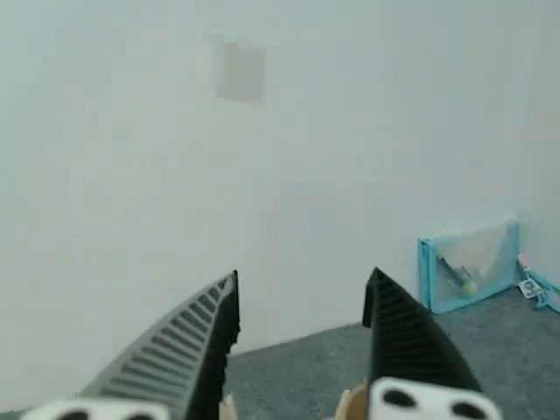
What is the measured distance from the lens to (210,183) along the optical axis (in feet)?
1.514

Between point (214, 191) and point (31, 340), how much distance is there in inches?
10.23

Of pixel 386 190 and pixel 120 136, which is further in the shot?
pixel 386 190

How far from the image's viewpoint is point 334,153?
50.7 cm

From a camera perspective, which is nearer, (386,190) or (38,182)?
(38,182)

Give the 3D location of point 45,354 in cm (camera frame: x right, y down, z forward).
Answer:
(-25.7, 16.5, 44.8)

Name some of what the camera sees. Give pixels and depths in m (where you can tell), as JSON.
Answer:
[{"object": "pale wall", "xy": [262, 131], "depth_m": 0.458}, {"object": "blue clear pouch", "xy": [469, 268]}]

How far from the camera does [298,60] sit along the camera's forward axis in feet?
1.444

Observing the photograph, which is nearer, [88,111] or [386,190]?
[88,111]

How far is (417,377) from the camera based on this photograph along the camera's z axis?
0.080 meters

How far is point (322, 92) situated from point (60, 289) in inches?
14.55

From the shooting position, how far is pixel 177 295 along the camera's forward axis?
50.1cm

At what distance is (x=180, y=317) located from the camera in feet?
0.322

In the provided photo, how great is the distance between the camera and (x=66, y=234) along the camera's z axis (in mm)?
420

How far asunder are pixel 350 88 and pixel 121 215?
303 mm

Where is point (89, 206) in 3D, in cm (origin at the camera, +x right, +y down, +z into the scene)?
(-19.2, -0.2, 41.7)

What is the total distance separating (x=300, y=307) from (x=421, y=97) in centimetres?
32.8

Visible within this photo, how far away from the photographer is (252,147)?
0.462m
